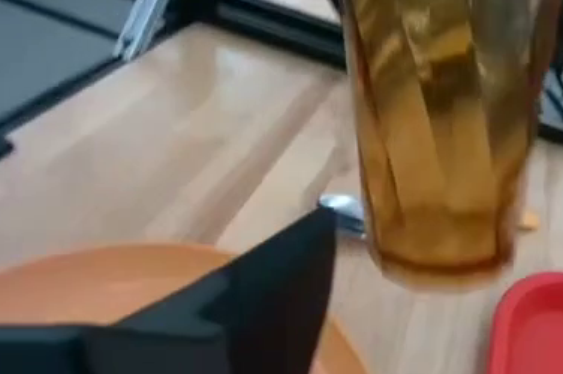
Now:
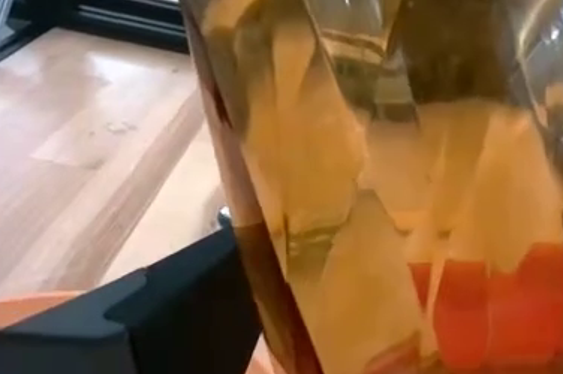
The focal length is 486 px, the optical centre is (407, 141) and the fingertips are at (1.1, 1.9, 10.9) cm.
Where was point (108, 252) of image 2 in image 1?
[224, 218]
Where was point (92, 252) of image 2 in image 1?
[211, 217]
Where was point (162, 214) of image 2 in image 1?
[269, 193]
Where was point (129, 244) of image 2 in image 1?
[241, 214]
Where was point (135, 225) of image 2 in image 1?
[247, 198]
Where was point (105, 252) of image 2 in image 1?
[222, 218]
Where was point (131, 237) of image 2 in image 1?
[243, 209]
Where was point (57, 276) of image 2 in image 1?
[183, 232]
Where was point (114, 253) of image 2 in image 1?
[229, 221]
